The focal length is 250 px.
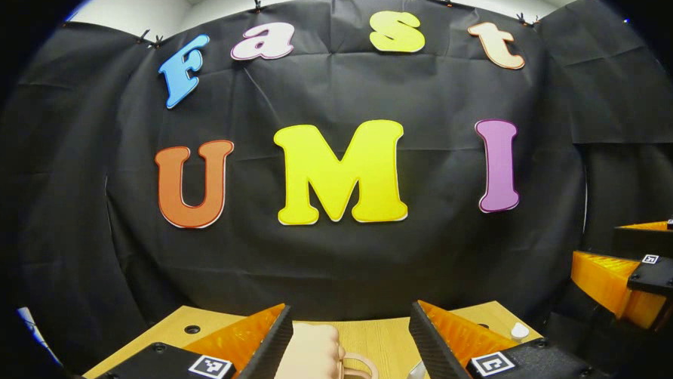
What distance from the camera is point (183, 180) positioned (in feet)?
2.068

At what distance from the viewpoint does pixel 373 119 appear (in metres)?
0.597

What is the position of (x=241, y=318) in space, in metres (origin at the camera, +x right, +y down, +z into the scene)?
(-0.300, 0.437, 0.593)

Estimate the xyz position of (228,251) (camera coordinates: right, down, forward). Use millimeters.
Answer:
(-310, 191, 610)

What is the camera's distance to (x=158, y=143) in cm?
64.5

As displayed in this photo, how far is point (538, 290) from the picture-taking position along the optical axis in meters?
0.527

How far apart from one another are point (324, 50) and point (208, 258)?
0.790 metres

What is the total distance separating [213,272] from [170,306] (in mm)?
331

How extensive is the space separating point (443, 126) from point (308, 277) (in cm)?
58.7

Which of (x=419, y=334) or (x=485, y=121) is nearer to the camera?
(x=419, y=334)

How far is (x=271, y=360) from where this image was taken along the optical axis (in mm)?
83

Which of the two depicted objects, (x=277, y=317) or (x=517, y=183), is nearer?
(x=277, y=317)

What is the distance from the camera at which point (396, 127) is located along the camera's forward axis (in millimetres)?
591

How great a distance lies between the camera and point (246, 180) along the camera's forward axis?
61.6cm

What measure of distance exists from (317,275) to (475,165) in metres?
0.542

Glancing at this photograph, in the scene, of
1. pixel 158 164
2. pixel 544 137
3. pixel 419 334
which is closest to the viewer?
pixel 419 334

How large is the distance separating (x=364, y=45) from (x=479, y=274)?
856mm

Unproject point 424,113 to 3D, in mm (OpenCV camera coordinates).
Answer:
(235, -239, 593)

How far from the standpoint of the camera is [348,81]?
61.2cm

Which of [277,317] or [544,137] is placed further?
[544,137]

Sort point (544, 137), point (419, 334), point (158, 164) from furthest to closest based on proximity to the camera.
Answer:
1. point (158, 164)
2. point (544, 137)
3. point (419, 334)

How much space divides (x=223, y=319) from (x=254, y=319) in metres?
0.669

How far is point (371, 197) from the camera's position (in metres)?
0.582
